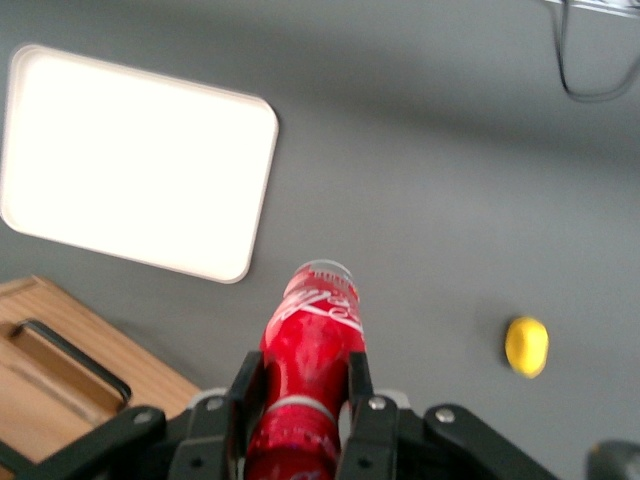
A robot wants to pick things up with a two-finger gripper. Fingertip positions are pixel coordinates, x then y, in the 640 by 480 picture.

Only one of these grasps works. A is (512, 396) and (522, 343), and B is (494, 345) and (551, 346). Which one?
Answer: B

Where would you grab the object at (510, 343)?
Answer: [[509, 368], [536, 317]]

